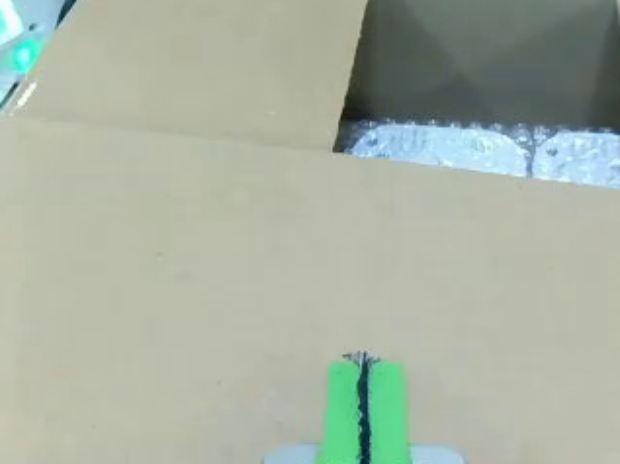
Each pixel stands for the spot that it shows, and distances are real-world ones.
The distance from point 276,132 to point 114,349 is 9 cm.
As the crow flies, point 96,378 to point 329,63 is 14 cm.
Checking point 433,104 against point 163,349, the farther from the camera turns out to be point 433,104.
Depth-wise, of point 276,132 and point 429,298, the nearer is point 429,298.
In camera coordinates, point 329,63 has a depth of 25 cm.
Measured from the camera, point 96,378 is 17 cm away.
